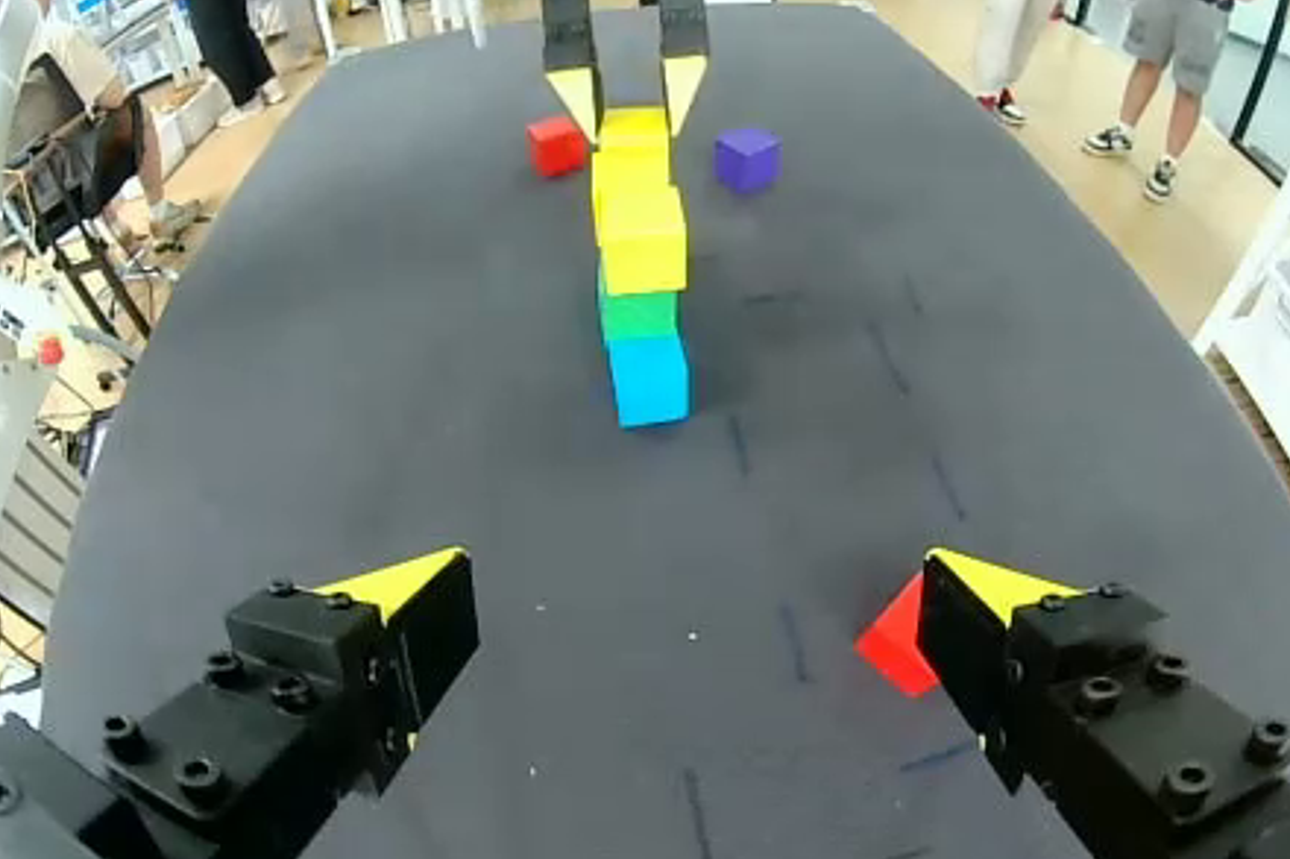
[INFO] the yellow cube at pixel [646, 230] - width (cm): 3
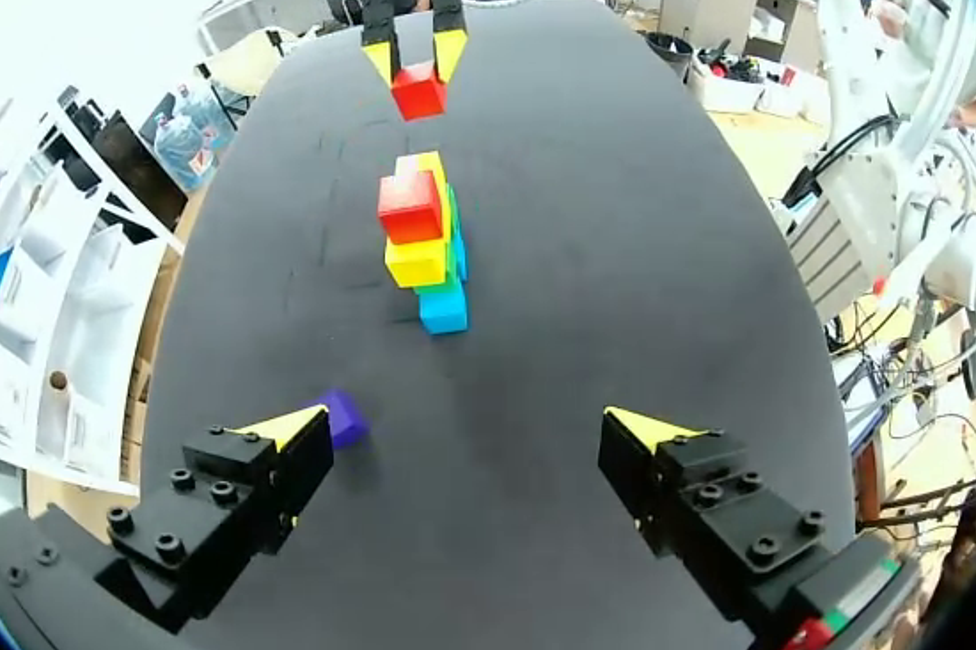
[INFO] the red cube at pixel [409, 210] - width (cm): 3
